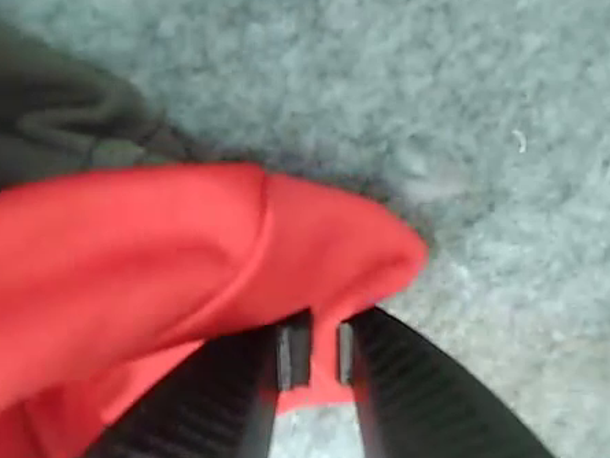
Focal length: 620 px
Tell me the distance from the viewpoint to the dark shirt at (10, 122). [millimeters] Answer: 95 mm.
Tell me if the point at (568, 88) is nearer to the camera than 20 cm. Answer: Yes.
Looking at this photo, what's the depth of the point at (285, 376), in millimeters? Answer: 119 mm.
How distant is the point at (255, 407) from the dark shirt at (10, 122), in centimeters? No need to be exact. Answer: 6 cm.
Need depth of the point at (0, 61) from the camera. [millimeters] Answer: 90 mm.
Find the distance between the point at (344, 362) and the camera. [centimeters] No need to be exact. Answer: 12 cm.
